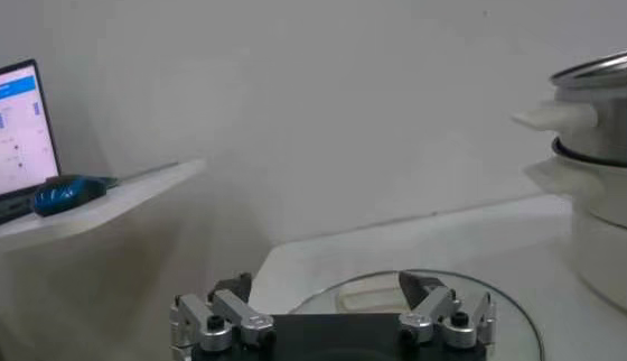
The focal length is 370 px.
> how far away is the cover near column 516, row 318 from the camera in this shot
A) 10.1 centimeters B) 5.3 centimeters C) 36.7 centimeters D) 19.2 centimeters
C) 36.7 centimeters
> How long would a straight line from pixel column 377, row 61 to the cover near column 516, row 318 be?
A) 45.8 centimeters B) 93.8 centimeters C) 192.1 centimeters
A) 45.8 centimeters
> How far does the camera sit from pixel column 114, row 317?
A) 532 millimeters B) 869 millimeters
B) 869 millimeters
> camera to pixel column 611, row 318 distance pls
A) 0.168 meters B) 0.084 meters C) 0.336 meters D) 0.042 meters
C) 0.336 meters
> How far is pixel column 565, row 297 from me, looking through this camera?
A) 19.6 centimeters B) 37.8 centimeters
B) 37.8 centimeters
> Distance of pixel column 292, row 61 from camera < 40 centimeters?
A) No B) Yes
A) No
